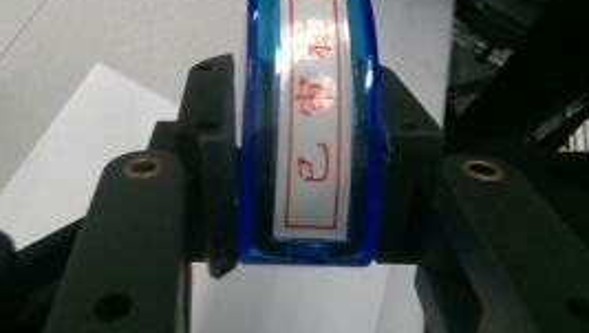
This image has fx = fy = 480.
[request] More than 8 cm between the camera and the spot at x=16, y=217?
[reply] yes
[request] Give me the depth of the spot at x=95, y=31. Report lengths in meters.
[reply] 0.20
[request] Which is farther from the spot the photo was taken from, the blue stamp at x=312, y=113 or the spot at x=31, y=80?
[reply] spot at x=31, y=80
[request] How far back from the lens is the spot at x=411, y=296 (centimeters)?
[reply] 21
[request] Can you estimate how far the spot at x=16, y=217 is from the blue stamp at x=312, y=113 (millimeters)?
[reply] 127
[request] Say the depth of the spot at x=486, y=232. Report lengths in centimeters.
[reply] 6
